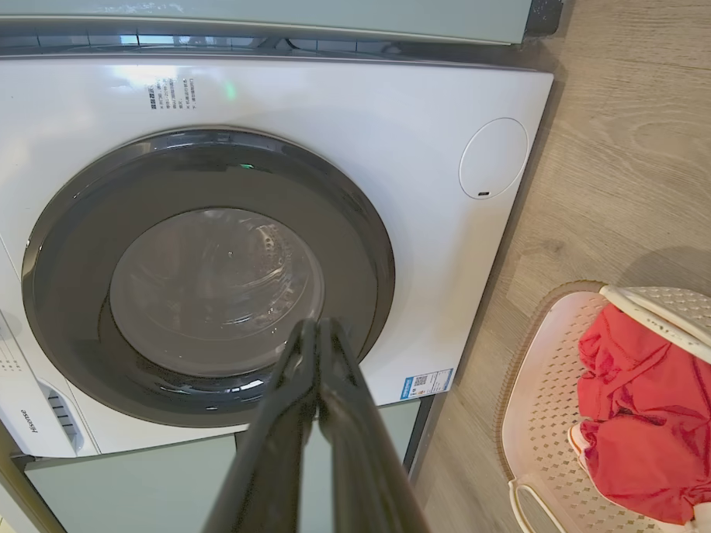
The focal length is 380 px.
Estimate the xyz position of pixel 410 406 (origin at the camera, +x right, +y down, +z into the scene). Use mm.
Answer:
(118, 306, 849)

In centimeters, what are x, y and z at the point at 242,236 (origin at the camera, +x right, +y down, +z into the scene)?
(-15.6, -4.2, 51.3)

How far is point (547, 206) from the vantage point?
604mm

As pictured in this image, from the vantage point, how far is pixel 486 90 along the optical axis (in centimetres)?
51.5

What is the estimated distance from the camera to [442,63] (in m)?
0.489

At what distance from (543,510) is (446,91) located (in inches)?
21.17

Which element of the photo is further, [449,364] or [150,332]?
[449,364]

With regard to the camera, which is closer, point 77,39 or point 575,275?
point 77,39

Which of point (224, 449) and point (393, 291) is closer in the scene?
point (393, 291)

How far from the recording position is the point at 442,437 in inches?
37.55

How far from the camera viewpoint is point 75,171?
0.397 meters

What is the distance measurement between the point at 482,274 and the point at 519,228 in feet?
0.313

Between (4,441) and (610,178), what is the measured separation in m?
1.010

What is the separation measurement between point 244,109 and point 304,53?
0.099 meters

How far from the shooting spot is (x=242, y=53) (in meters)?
0.416

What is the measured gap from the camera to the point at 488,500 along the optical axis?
2.609 ft

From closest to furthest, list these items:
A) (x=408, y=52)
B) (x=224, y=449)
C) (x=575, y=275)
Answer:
(x=408, y=52), (x=575, y=275), (x=224, y=449)

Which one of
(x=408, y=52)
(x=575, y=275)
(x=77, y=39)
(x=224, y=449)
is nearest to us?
(x=77, y=39)

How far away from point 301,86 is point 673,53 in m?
0.405

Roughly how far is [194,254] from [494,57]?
487 mm

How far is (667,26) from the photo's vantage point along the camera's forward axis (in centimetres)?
43.1

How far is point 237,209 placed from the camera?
47.9 centimetres

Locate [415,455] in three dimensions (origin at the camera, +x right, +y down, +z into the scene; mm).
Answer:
(153, 490, 1012)
